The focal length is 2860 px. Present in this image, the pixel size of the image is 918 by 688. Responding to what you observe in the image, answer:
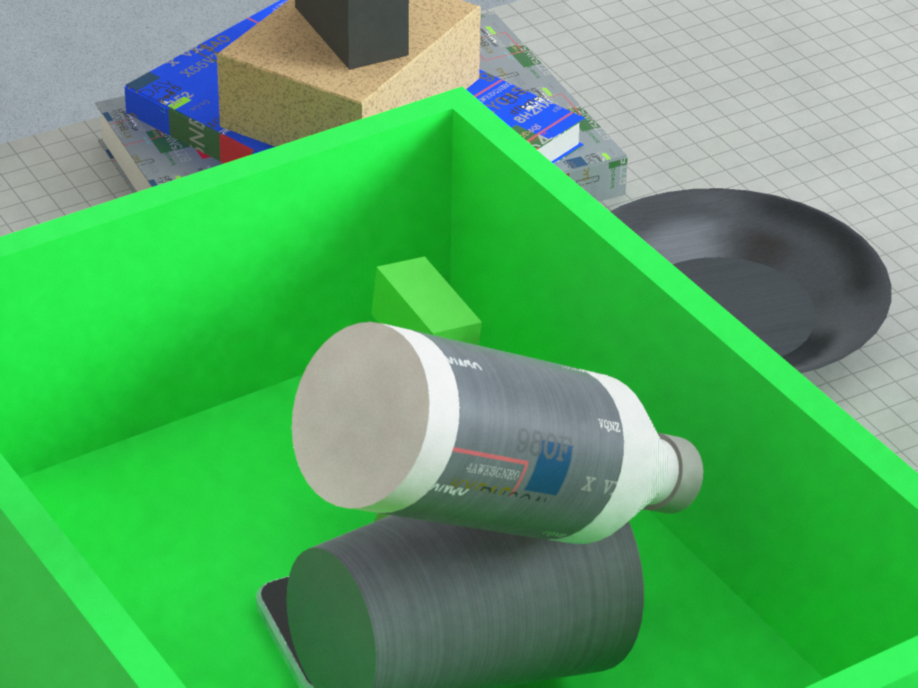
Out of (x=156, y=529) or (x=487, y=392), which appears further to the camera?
(x=156, y=529)

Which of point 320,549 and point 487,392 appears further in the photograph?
point 320,549

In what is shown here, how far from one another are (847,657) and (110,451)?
34.1 cm

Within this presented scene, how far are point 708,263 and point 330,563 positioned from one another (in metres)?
0.38

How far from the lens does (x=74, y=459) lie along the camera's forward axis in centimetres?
125.3

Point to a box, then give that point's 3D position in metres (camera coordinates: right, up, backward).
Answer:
(318, 90), at (-0.066, 0.120, -1.350)

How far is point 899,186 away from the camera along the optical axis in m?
1.44

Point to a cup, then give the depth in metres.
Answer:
[461,606], 1.056 metres

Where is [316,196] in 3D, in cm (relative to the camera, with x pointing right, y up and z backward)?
(-6.2, 6.4, -125.0)

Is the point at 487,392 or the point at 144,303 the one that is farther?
the point at 144,303

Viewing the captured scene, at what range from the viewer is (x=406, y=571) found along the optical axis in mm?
1053

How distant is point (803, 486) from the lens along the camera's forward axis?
111.6cm

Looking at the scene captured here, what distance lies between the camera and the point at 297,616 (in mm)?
1086

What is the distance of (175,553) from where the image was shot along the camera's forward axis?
1204mm

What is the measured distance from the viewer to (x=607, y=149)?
1.42m

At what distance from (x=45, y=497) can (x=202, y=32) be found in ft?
7.05

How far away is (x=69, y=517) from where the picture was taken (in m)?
1.22

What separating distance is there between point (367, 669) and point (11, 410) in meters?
0.25

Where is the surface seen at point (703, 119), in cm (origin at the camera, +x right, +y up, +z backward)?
(12.7, 11.6, -148.5)
